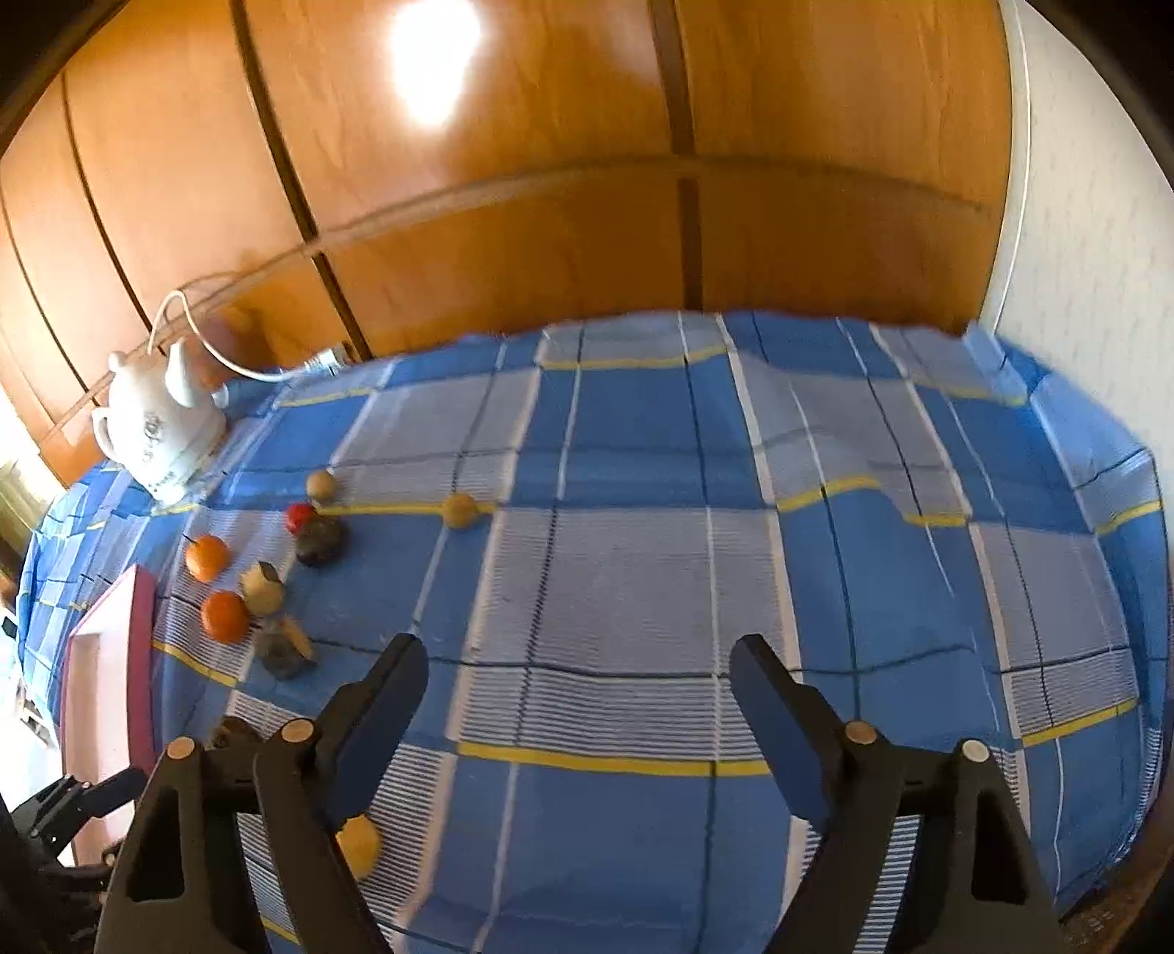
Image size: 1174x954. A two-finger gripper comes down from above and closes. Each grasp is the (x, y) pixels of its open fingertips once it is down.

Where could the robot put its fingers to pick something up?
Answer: [[269, 675], [324, 638]]

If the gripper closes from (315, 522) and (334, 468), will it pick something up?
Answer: No

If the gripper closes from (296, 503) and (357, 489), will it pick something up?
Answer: Yes

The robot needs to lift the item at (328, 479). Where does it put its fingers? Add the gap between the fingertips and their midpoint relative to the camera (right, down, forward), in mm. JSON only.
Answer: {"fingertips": [[303, 501], [351, 487]], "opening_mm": 51, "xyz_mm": [-201, -14, 321]}

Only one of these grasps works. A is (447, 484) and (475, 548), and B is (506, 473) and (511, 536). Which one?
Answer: A

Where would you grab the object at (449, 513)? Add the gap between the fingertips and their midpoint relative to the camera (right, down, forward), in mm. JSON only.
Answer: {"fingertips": [[456, 548], [467, 483]], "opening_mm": 54, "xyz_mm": [-75, 1, 285]}

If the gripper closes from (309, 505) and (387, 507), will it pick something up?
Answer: No

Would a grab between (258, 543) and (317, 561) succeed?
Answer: No

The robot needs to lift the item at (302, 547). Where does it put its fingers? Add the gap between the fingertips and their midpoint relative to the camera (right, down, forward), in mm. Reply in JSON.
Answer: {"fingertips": [[294, 567], [348, 514]], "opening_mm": 58, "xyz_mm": [-187, 21, 291]}

